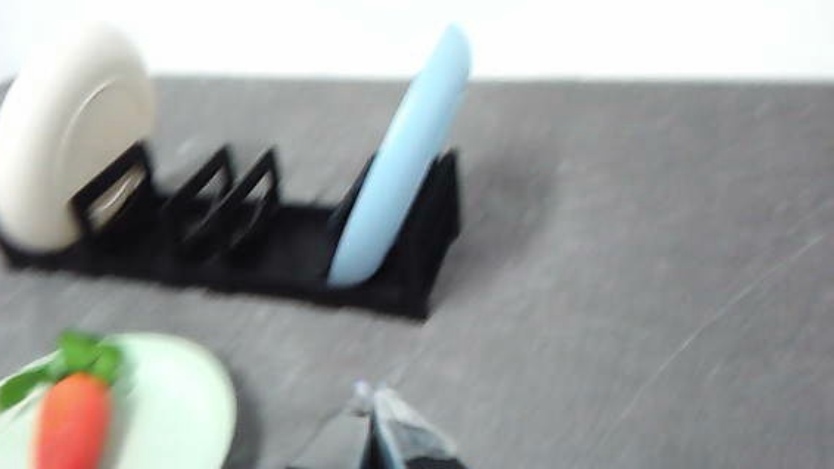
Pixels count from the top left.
Give me the longest visible dimension of the blue plate.
A. 0.098 m B. 0.184 m C. 0.349 m
=> B.
So how far away from us is the blue plate in this picture?
A. 0.771 m B. 0.384 m
=> B.
